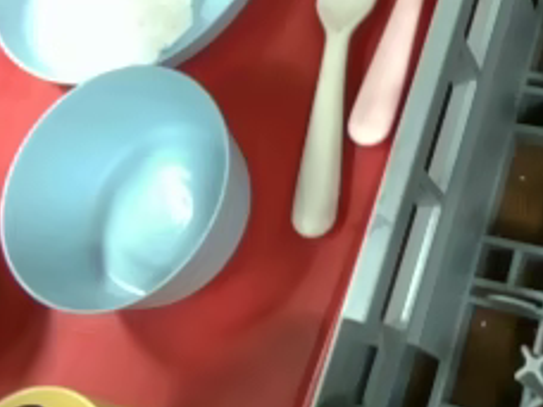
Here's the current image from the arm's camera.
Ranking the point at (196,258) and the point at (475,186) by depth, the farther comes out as the point at (196,258).
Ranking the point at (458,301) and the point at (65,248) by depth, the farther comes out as the point at (65,248).
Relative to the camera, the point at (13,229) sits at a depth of 38.9 cm.
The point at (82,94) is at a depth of 39.6 cm.
